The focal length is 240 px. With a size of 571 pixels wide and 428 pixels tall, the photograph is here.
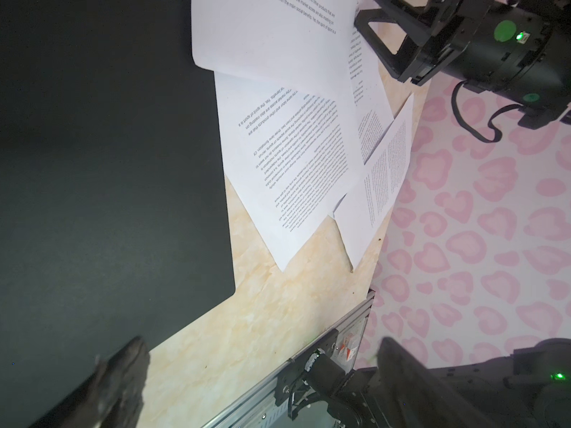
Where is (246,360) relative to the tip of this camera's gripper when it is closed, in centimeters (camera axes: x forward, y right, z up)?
(24.2, -4.6, -14.3)

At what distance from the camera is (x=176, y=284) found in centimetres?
21.0

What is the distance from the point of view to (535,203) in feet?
1.76

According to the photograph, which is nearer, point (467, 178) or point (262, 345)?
point (262, 345)

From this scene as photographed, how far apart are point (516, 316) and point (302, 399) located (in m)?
0.49

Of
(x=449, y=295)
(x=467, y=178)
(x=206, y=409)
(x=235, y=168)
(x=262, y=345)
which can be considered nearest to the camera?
(x=235, y=168)

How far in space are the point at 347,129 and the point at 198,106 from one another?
238mm

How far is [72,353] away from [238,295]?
0.518 feet

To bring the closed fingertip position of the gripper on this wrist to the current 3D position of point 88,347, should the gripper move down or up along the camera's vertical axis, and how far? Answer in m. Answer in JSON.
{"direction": "down", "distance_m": 0.045}

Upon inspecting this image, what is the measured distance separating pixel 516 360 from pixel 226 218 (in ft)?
1.18

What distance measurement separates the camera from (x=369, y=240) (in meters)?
0.56

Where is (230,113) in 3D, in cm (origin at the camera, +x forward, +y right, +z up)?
(20.4, -4.9, 8.2)

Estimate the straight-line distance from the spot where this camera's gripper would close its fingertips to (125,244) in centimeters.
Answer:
13.4

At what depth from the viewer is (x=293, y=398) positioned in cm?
47.5

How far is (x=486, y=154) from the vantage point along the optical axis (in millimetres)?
573

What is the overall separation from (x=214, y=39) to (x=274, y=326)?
345 mm

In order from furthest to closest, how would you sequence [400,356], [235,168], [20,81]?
[235,168] > [20,81] > [400,356]

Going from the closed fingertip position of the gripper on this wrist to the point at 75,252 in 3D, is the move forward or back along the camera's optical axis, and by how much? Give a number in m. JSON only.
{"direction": "forward", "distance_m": 0.050}

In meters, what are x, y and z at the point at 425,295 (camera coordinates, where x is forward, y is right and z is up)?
(0.673, 0.363, -0.200)

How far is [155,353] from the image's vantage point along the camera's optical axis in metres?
0.22

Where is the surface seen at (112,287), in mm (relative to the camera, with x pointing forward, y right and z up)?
(168, -131, -52)

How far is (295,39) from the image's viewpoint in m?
0.23

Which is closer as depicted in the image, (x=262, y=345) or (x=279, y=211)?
(x=279, y=211)

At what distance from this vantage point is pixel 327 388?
444 millimetres

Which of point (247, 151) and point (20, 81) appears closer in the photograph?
point (20, 81)

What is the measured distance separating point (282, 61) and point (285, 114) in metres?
0.04

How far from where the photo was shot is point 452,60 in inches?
9.58
